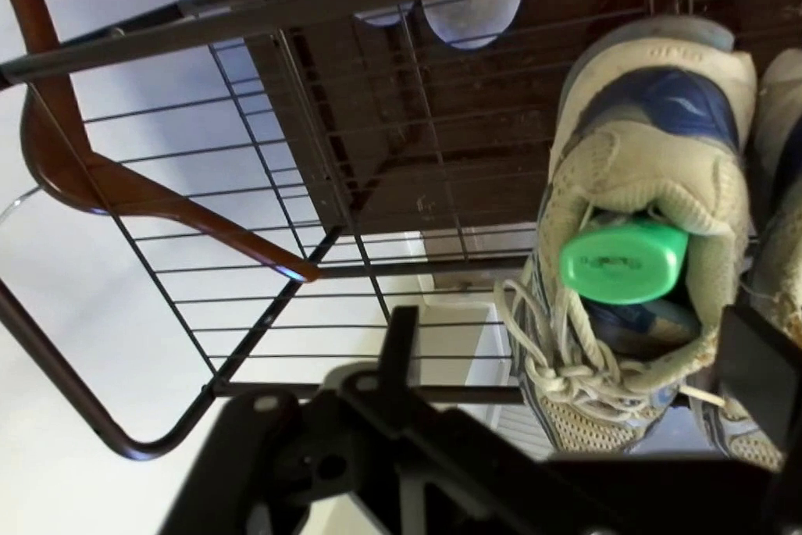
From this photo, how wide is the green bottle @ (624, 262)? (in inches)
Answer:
1.1 in
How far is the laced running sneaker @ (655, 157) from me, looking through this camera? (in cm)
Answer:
19.5 cm
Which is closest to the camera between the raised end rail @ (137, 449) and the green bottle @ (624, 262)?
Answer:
the green bottle
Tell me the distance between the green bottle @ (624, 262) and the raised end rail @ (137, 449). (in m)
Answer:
0.415 m
